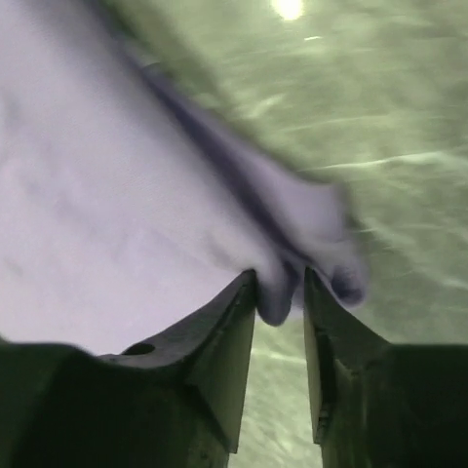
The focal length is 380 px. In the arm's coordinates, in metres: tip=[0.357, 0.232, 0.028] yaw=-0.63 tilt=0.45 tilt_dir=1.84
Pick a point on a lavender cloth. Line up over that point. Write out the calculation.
Lavender cloth: pixel (123, 205)
Where the gripper would land: (278, 279)
Gap right in the image ~ -0.066 m
Gap up in the image ~ 0.021 m
Image right, in the arm's axes = (cos(yaw), sin(yaw)) = (cos(-0.63), sin(-0.63)) = (0.808, -0.589)
Image up, in the arm's axes = (-sin(yaw), cos(yaw)) = (0.589, 0.808)
Move = gap right * image right + gap up * image up = -0.066 * (0.808, -0.589) + 0.021 * (0.589, 0.808) = (-0.041, 0.056) m
Goal = tip + move = (0.357, 0.232) + (-0.041, 0.056) = (0.316, 0.288) m
Length of the move = sqrt((-0.041)**2 + 0.056**2) = 0.069 m
Already lined up (within 0.02 m)? 0.069 >= 0.02, so no
